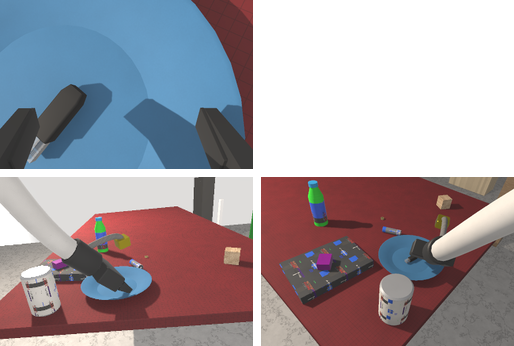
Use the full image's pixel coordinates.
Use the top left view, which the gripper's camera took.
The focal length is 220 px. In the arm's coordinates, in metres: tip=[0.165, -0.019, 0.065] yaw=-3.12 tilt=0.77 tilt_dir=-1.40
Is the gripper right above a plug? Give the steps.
Plug: pixel (57, 118)
Going straight down, the gripper lands at: (125, 114)
Error right in the image ≈ -0.038 m
Error up in the image ≈ -0.002 m
Image right, in the arm's axes = (cos(yaw), sin(yaw)) = (cos(-3.12), sin(-3.12)) = (-1.000, -0.022)
Image up, in the arm's axes = (-sin(yaw), cos(yaw)) = (0.022, -1.000)
Move = error right * image right + error up * image up = -0.038 * (-1.000, -0.022) + (-0.002) * (0.022, -1.000) = (0.038, 0.003) m
Target = tip + move = (0.165, -0.019) + (0.038, 0.003) = (0.203, -0.016) m
Distance to move = sqrt(0.038^2 + 0.003^2) = 0.038 m
Lined up (within 0.02 m)? 0.038 >= 0.02, so no
